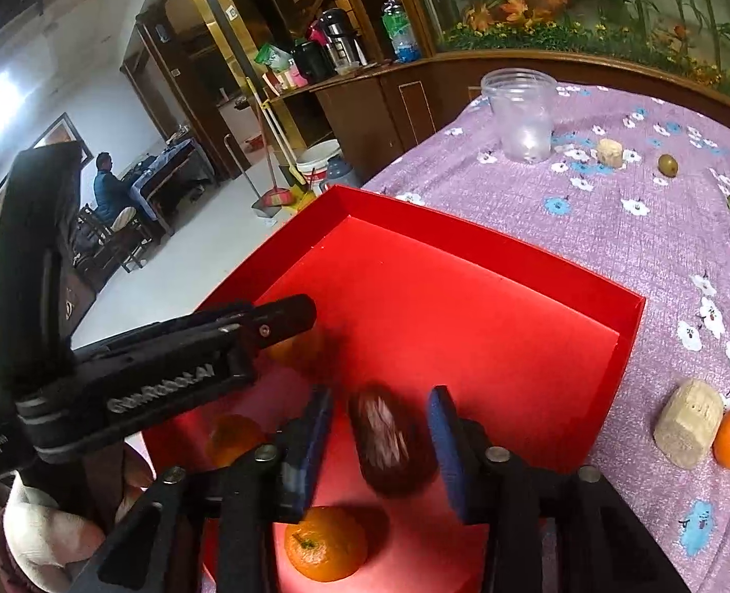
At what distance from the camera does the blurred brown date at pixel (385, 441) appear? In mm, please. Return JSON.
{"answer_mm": 117}
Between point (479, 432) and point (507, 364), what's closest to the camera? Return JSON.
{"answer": "point (479, 432)"}
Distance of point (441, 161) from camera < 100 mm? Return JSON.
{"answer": false}
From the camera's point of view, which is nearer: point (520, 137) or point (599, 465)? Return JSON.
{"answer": "point (599, 465)"}
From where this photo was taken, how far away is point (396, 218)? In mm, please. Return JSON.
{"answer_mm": 223}
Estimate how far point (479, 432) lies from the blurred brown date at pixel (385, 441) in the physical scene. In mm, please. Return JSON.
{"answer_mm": 44}
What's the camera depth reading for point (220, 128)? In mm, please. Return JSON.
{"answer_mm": 2953}
